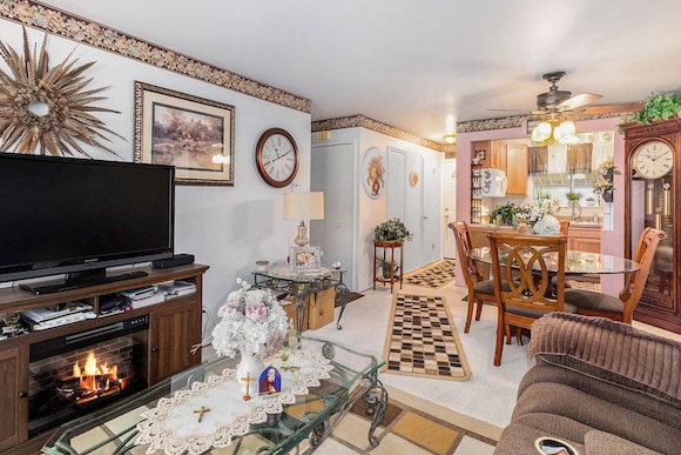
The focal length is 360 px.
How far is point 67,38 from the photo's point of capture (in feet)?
7.41

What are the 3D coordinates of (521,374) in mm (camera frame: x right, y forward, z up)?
(1348, 2720, -1089)

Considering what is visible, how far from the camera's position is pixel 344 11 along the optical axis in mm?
2187

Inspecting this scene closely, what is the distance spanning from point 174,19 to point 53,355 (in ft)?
6.92

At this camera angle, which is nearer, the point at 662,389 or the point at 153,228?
the point at 662,389

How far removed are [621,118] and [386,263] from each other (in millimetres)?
3262

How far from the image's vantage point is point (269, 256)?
378 centimetres

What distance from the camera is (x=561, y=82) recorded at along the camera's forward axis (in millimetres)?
3484

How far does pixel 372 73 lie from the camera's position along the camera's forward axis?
10.7ft

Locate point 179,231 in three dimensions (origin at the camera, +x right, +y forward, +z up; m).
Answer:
(-1.31, 2.94, -0.03)

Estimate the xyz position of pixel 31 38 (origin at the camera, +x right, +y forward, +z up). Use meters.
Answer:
(-1.84, 2.12, 1.12)

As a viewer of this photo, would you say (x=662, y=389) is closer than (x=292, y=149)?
Yes

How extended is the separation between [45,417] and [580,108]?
15.2ft

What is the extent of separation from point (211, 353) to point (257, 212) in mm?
1364

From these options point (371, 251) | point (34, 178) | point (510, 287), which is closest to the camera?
point (34, 178)

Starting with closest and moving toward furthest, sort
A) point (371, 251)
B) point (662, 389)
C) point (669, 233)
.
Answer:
point (662, 389)
point (669, 233)
point (371, 251)

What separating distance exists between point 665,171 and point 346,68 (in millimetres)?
3458

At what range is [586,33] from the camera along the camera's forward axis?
2443 millimetres

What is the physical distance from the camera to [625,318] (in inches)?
109

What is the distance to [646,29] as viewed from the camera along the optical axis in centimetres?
240

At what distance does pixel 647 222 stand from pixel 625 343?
10.8 ft

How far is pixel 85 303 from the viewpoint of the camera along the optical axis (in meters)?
2.15

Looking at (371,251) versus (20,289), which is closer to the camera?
(20,289)
